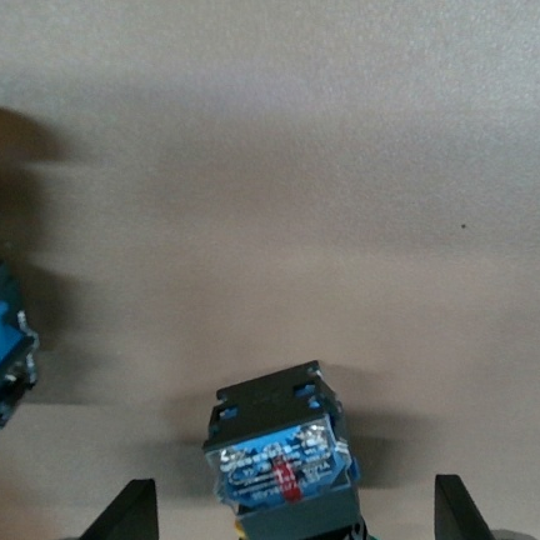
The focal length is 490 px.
**Question:** How far is the green-capped button at (289, 469) from the end of the gripper fingers? Give it in millimetres. Format: JSON
**Answer:** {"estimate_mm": 42}

